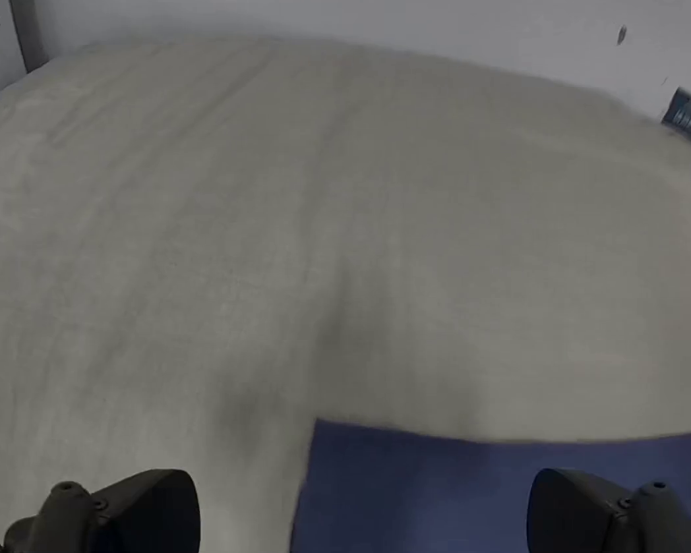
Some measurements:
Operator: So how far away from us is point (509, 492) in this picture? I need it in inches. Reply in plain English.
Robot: Measured from the camera, point (509, 492) is 6.6 inches away.
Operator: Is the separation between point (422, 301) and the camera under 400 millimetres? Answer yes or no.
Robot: yes
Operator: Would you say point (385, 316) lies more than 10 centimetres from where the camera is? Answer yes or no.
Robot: yes
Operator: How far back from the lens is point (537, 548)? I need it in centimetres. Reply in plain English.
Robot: In this image, the depth of point (537, 548) is roughly 7.7 centimetres.
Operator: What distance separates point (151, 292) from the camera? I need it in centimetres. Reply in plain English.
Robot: Point (151, 292) appears at a camera distance of 24.2 centimetres.
